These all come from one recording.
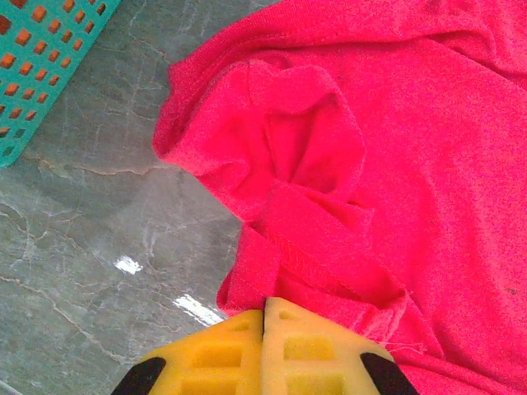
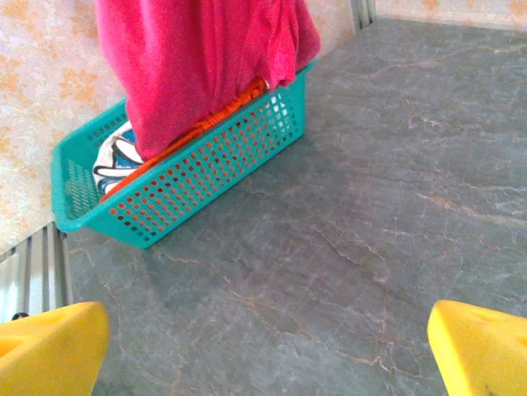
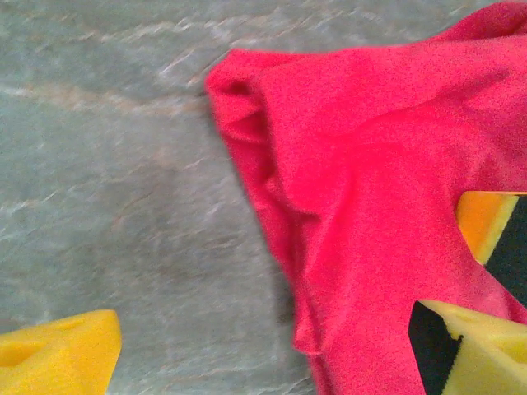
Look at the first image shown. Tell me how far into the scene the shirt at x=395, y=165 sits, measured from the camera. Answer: 0.18 metres.
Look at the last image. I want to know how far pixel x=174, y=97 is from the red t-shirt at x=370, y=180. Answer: 0.11 metres.
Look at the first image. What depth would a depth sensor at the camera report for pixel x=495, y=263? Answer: 0.18 metres.
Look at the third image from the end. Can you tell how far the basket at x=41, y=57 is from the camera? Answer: 0.14 metres.
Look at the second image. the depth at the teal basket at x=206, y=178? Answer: 0.40 metres.
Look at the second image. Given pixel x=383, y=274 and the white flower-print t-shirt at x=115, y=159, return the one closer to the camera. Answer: Pixel x=383, y=274.
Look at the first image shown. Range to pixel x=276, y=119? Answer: 0.17 metres.
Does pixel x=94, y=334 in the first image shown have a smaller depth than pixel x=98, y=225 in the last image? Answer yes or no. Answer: No.
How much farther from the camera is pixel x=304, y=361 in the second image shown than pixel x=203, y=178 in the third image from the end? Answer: 0.09 metres.
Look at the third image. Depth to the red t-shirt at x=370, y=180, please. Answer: 0.17 metres.
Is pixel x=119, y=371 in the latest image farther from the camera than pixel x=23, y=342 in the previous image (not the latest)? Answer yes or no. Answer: Yes.
